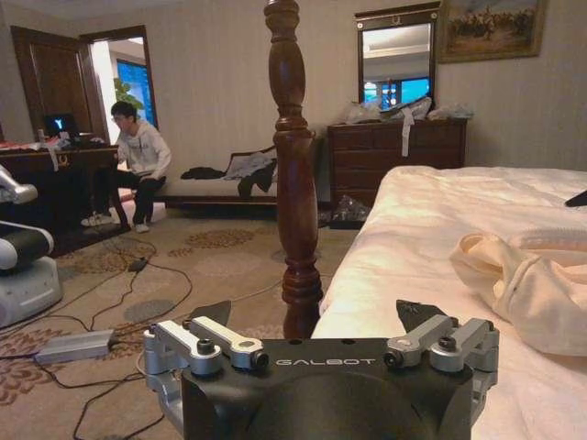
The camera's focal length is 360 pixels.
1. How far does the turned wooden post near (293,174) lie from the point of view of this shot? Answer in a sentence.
In this image, the depth of the turned wooden post near (293,174) is roughly 0.82 metres.
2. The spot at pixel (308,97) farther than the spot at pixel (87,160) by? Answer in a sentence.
Along the optical axis, the spot at pixel (308,97) is offset behind the spot at pixel (87,160) by 0.76 metres.
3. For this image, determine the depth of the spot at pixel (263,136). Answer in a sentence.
In this image, the depth of the spot at pixel (263,136) is roughly 4.04 metres.
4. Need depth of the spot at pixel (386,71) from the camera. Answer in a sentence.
Looking through the camera, the spot at pixel (386,71) is about 3.48 metres away.
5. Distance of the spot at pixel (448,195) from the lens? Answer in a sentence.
The spot at pixel (448,195) lies at roughly 1.09 metres from the camera.
